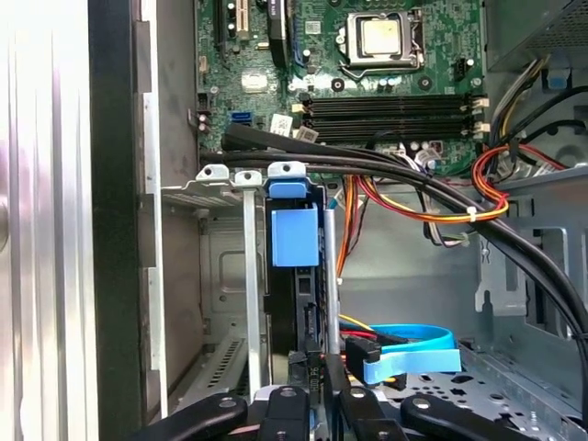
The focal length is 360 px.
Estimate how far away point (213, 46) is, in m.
0.31
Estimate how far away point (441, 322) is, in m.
0.32
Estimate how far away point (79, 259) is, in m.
0.33
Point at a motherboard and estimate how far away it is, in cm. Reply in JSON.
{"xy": [337, 73], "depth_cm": 30.9}
